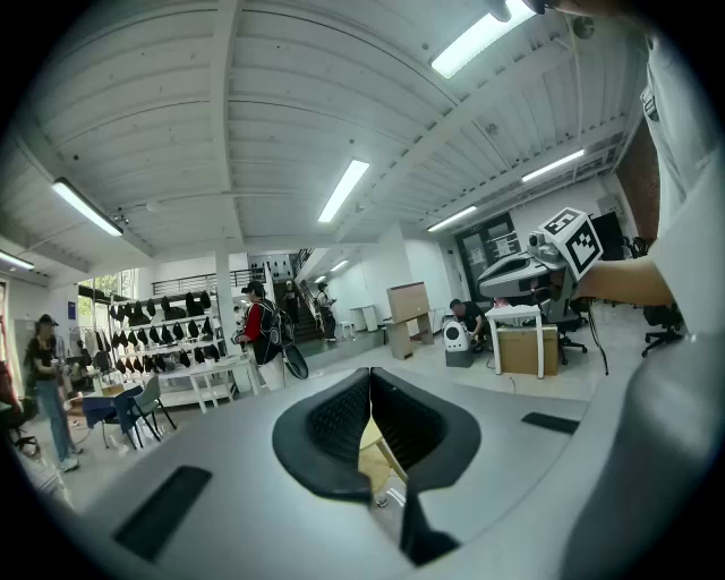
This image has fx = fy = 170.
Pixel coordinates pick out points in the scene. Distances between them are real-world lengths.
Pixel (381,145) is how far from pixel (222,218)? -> It comes to 2.52 metres.
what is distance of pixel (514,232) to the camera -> About 3.77 metres.
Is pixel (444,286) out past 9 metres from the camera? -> No
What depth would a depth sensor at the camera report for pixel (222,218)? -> It's about 2.11 metres away.
